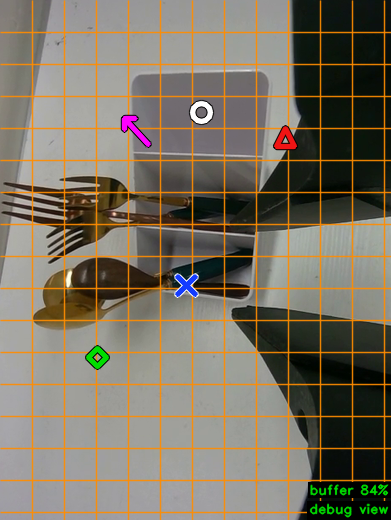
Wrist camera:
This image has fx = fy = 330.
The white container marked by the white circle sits 0.25 m from the camera.
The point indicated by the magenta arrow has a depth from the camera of 0.38 m.
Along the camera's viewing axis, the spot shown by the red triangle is 0.33 m out.
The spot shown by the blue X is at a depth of 0.27 m.
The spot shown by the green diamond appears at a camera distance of 0.35 m.
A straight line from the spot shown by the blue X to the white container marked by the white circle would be 0.14 m long.
